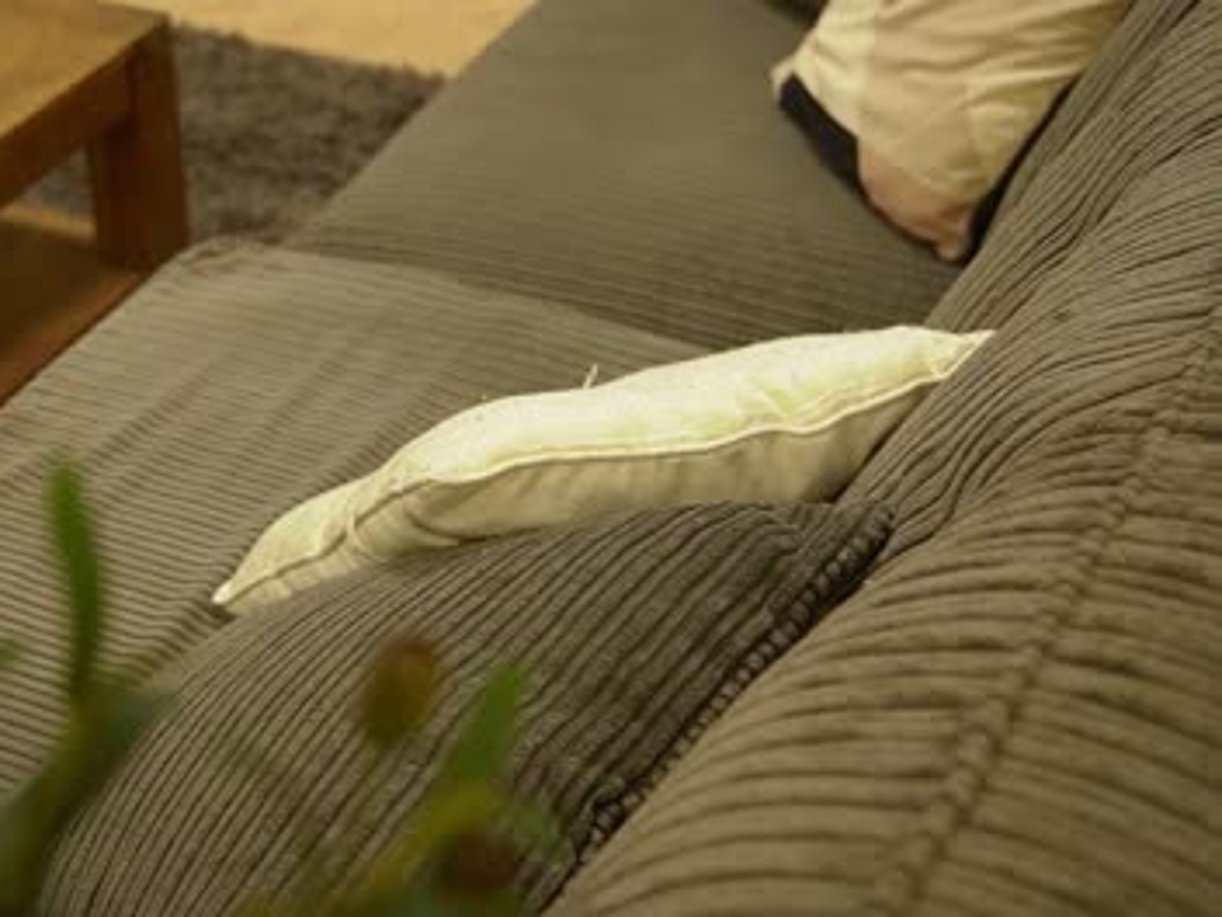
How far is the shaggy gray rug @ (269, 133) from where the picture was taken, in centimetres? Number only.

348

